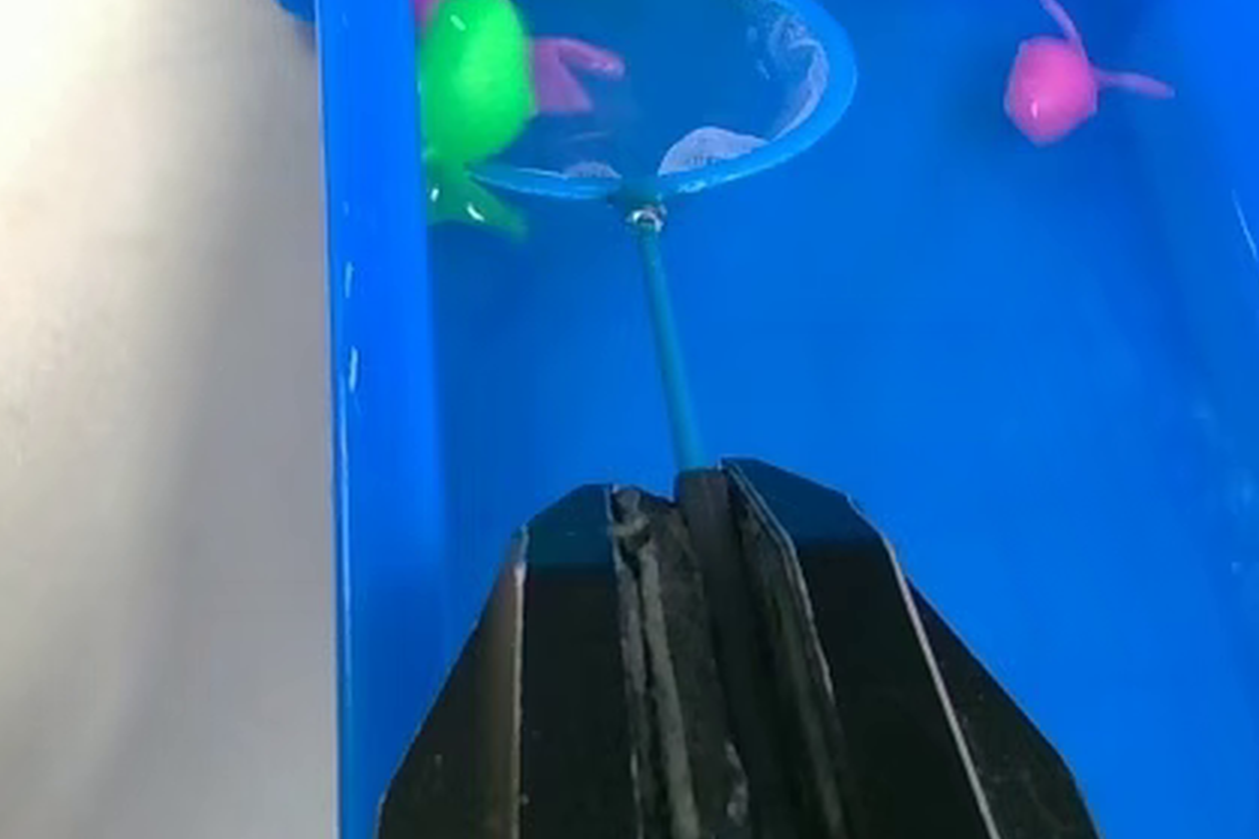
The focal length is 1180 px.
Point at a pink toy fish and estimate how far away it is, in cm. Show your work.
Position in the image: (1059, 85)
Endpoints: (1028, 137), (1089, 59)
Apparent size = √((1089 − 1028)² + (137 − 59)²) = 99 px
True size ≈ 1.9 cm
Depth = focal length × true size / apparent size = 1180 × 1.9 / 99 = 22.6 cm
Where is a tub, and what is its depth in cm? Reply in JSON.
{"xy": [1191, 389], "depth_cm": 22.8}
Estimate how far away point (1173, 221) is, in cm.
24.3
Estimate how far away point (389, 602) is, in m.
0.106
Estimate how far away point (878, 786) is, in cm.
5.9
